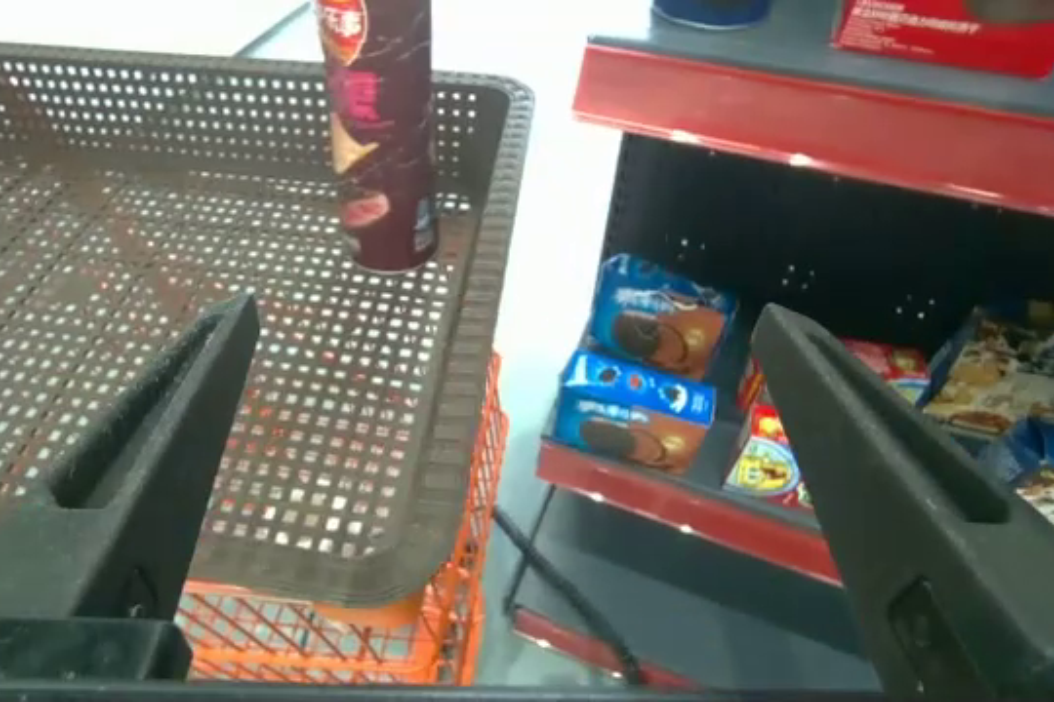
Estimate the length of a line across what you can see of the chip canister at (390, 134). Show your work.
Physical span ≈ 5.2 cm
Edge pixels: (332, 136), (430, 133)
Span in pixels = √((430 − 332)² + (136 − 133)²) = 98 px
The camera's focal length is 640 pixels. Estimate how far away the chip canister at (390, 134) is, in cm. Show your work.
Depth = focal length × physical span / span in pixels = 640 × 5.2 / 98 = 34.0 cm
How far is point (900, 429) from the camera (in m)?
0.094
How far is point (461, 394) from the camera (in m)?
0.256
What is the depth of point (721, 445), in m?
0.643
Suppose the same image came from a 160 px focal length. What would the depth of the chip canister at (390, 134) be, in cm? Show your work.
Depth = focal length × physical span / span in pixels = 160 × 5.2 / 98 = 8.5 cm
